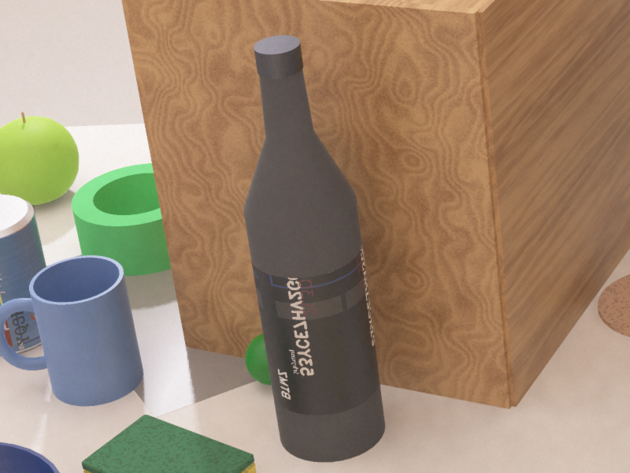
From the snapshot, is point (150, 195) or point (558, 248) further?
point (150, 195)

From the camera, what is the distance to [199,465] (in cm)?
127.6

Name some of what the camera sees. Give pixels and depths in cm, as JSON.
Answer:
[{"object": "mug", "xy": [80, 330], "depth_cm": 137.8}]

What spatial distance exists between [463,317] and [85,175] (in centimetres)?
55.4

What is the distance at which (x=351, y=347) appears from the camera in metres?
1.27

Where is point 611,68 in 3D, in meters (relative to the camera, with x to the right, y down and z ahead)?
(0.224, -0.127, 1.420)

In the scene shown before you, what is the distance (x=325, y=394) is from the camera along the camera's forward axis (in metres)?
1.28

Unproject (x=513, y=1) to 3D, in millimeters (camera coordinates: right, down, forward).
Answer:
(130, -154, 1236)

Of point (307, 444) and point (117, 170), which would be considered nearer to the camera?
point (307, 444)

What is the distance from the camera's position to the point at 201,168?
53.87 inches

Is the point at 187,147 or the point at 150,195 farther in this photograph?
the point at 150,195

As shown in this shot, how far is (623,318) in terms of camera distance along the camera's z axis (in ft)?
4.65

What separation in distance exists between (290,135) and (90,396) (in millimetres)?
308

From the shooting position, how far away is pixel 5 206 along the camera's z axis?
4.831ft

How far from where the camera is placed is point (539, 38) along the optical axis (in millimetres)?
1284

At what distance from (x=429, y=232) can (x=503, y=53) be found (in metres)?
0.14

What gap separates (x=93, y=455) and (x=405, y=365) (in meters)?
0.24

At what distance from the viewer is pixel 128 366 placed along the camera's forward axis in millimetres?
1411
